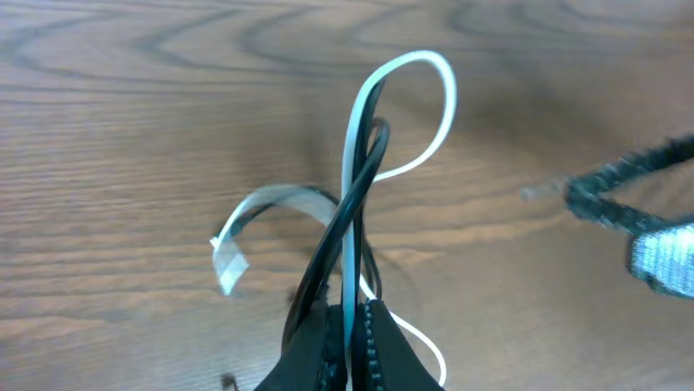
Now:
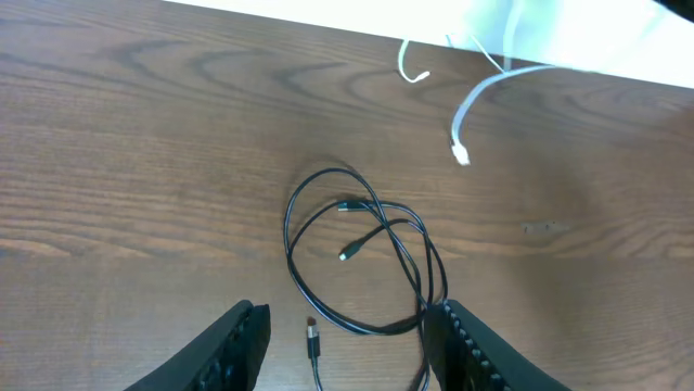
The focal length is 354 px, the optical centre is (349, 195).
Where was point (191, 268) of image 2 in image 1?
[36, 358]
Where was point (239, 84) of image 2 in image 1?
[82, 67]
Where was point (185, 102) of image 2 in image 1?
out of view
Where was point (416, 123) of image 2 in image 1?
[354, 76]
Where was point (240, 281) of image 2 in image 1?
[116, 360]
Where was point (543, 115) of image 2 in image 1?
[531, 34]
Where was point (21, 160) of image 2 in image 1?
out of view
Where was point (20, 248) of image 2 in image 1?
out of view
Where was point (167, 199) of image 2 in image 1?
out of view
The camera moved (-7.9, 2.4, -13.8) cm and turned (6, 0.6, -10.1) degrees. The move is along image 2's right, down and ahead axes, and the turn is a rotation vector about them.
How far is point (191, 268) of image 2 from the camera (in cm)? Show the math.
Same point in image 1: (36, 358)
Lens distortion: small
Without the rotation = (36, 358) rotated by (-6, -0.6, 10.1) degrees = (-14, 344)
Shift in x = -14 - 191 = -205 px
Pixels from centre = -14 - 349 = -363 px
Depth = (focal length * move right - pixels from centre * move ahead) / shift = (354 * (-7.9) - (-363) * (-13.8)) / (-205) = (-2796.6 - 5009.4) / (-205) = -7806 / (-205) = 38.1 cm
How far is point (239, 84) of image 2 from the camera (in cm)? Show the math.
Same point in image 1: (82, 67)
Lens distortion: small
Without the rotation = (82, 67) rotated by (-6, -0.6, 10.1) degrees = (109, 63)
Shift in x = 109 - 239 = -130 px
Pixels from centre = 109 - 349 = -240 px
Depth = (focal length * move right - pixels from centre * move ahead) / shift = (354 * (-7.9) - (-240) * (-13.8)) / (-130) = (-2796.6 - 3312) / (-130) = -6108.6 / (-130) = 47.0 cm
